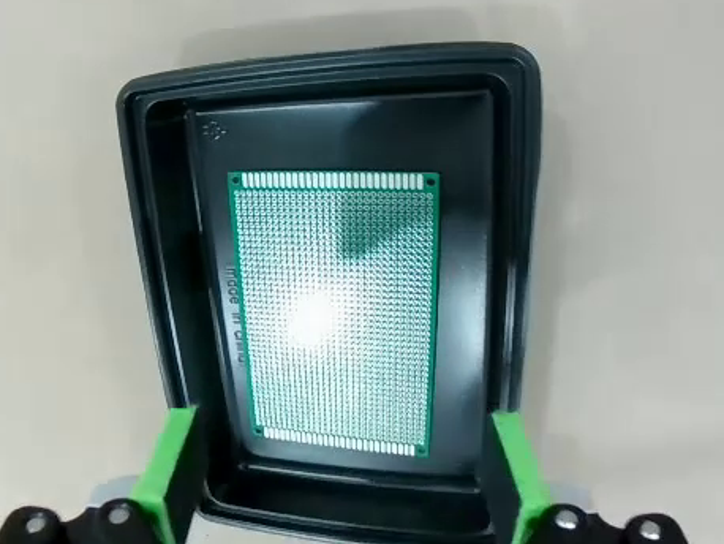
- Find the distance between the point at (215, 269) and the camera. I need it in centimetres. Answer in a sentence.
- The estimated depth of the point at (215, 269) from the camera is 22.5 centimetres.
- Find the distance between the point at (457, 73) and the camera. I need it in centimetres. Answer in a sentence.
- The estimated depth of the point at (457, 73) from the camera is 16.0 centimetres.
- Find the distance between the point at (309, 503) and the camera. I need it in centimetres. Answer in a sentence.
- The estimated depth of the point at (309, 503) from the camera is 23.5 centimetres.
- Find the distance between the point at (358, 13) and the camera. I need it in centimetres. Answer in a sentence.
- The estimated depth of the point at (358, 13) from the camera is 18.5 centimetres.
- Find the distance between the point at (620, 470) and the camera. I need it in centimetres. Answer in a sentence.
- The estimated depth of the point at (620, 470) from the camera is 22.2 centimetres.
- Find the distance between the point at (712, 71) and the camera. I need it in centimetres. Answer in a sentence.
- The estimated depth of the point at (712, 71) from the camera is 16.5 centimetres.
